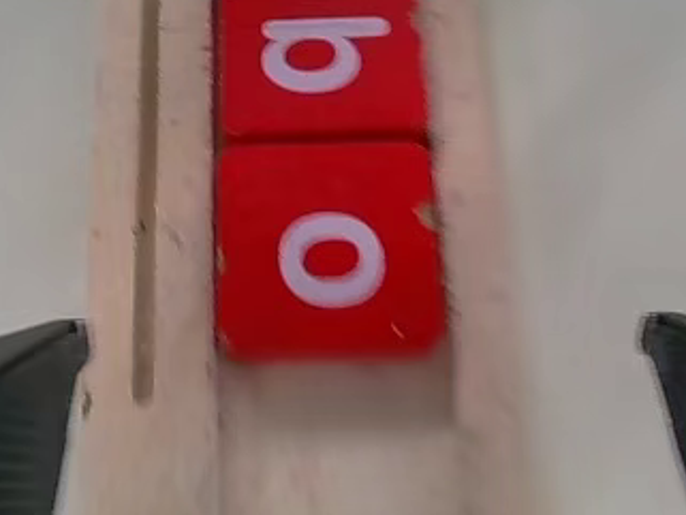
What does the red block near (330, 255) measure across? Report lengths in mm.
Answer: 30 millimetres
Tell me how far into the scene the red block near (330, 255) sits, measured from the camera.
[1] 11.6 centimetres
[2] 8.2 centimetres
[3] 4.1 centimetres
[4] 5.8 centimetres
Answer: 1
